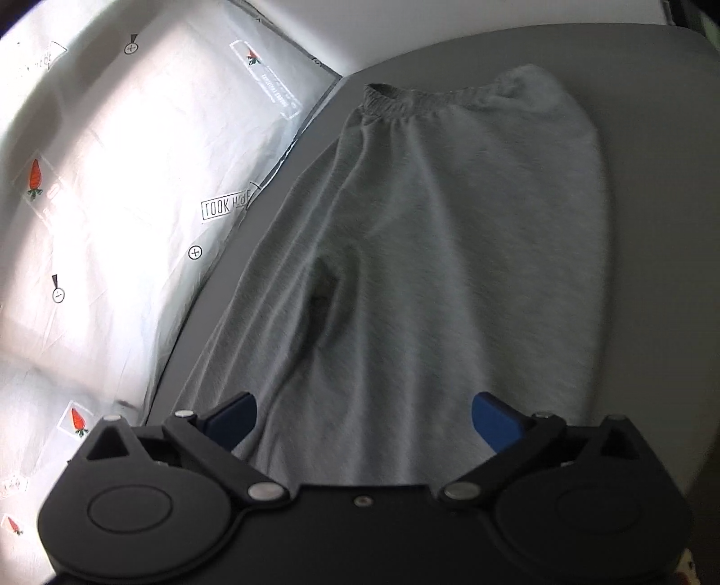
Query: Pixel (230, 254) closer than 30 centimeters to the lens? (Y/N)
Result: N
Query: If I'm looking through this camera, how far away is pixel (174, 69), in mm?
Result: 438 millimeters
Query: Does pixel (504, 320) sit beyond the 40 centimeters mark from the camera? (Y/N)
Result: N
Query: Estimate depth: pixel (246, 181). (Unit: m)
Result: 0.618 meters
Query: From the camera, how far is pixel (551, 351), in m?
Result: 0.182 meters
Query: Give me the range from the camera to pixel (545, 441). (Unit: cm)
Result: 7.2 centimeters
